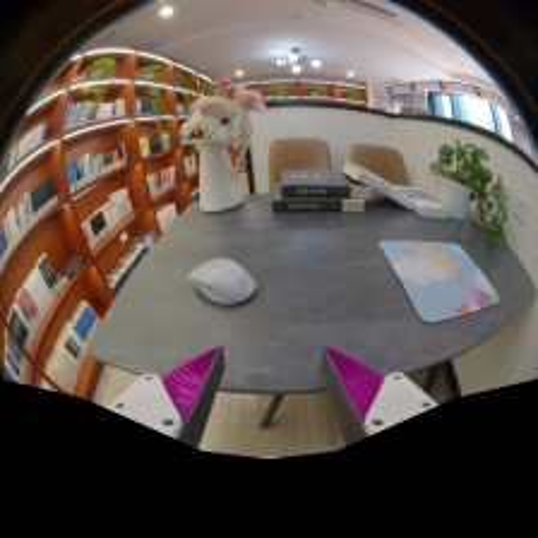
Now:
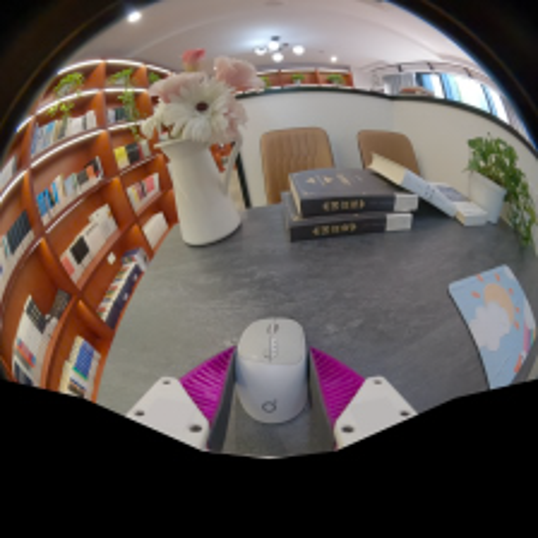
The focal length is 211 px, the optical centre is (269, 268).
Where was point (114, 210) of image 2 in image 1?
[132, 193]
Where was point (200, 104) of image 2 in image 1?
[224, 119]
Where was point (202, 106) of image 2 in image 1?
[225, 121]
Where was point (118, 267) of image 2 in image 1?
[129, 246]
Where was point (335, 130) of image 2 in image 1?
[336, 143]
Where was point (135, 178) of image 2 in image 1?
[154, 168]
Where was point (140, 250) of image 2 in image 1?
[151, 233]
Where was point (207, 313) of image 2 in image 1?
[212, 243]
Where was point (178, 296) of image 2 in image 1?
[194, 236]
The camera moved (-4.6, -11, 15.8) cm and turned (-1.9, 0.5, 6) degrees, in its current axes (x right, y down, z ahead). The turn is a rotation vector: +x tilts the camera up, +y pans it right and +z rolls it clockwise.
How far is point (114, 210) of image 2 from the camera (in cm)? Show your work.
Same point in image 1: (132, 193)
Lens distortion: too large to triangulate
Estimated depth ≈ 130.5 cm
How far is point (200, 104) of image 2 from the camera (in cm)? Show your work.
Same point in image 1: (224, 119)
Lens distortion: too large to triangulate
Estimated depth ≈ 22.6 cm
